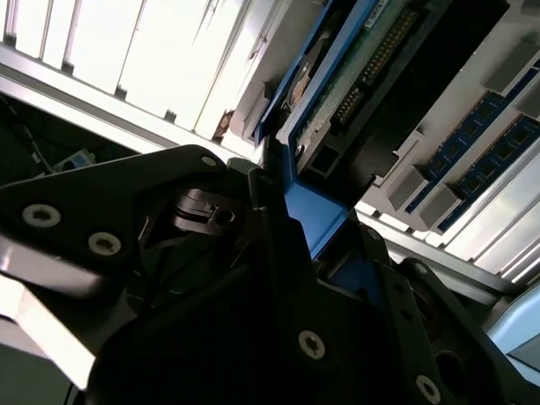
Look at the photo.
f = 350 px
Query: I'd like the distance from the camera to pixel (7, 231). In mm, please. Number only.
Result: 61
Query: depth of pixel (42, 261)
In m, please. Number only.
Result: 0.062
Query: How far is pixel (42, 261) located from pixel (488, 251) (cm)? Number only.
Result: 38.6
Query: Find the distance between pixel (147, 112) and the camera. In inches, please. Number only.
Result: 10.7
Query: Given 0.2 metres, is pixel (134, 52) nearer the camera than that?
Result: No
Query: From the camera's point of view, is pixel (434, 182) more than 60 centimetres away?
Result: No
